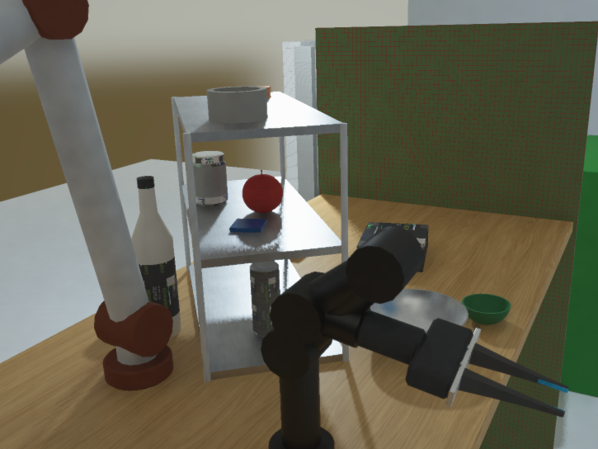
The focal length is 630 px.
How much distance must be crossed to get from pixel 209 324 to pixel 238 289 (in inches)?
6.71

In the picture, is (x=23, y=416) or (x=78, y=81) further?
(x=23, y=416)

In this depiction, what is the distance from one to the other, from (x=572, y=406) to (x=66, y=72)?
2.316m

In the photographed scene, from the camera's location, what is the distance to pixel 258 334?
45.18 inches

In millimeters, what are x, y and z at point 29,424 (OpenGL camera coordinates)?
(-399, -296, -942)

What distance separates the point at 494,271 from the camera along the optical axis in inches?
57.18

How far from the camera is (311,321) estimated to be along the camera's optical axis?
2.354 feet

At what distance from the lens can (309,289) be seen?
73.1cm

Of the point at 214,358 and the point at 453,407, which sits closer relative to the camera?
the point at 453,407

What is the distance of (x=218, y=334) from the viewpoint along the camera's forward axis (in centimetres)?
116.6

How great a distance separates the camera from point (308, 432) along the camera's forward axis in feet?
2.617

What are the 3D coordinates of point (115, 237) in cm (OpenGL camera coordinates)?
(-27.3, -1.9, -94.4)

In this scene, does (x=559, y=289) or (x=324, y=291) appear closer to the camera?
(x=324, y=291)

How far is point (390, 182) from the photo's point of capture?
201.9 centimetres

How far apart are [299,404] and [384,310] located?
459 millimetres

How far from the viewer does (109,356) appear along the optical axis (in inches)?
41.62

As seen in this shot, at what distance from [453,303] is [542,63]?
34.22 inches
